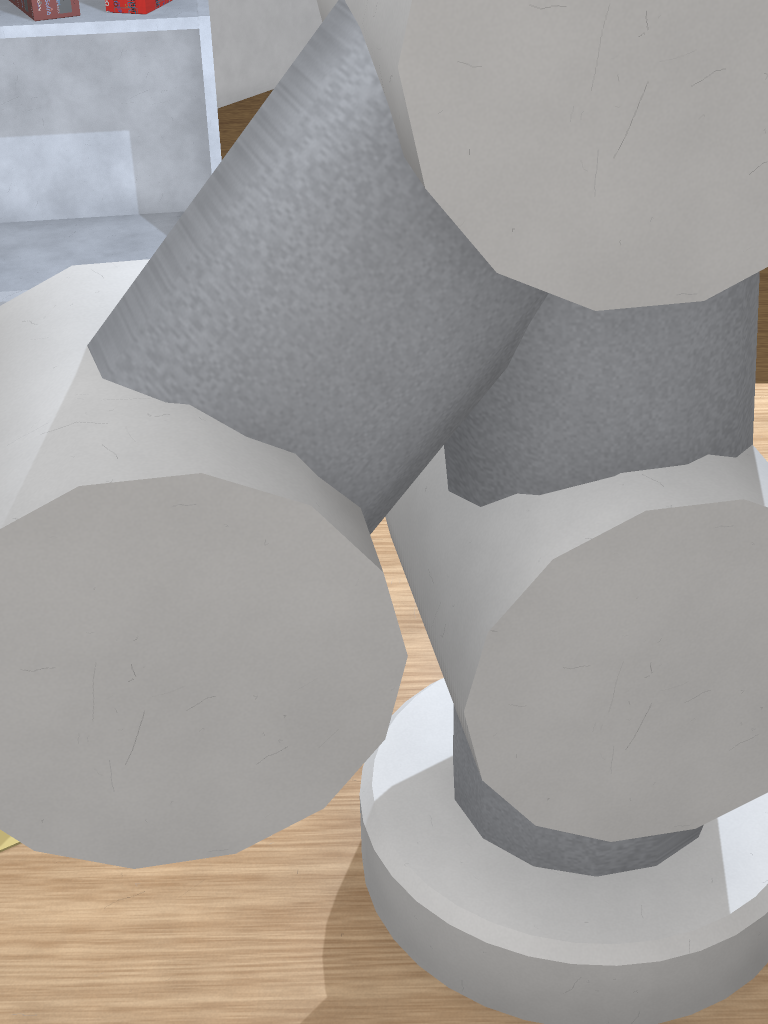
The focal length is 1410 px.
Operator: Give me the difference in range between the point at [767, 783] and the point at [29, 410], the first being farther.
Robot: That's about 65 millimetres.
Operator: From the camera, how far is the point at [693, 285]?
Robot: Estimated at 294 millimetres.
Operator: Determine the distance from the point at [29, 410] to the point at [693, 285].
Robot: Just about 147 millimetres.
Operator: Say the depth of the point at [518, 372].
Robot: Roughly 328 millimetres.
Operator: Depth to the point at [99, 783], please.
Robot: Its depth is about 314 millimetres.
